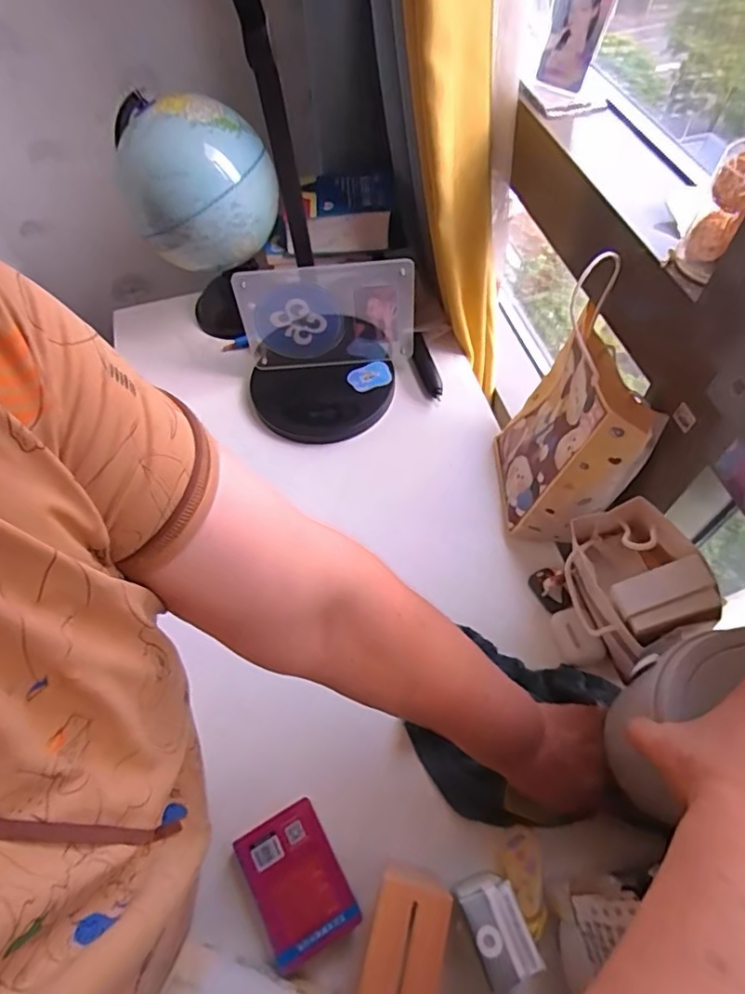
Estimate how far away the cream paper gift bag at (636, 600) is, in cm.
52.3
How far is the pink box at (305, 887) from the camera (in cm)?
48.7
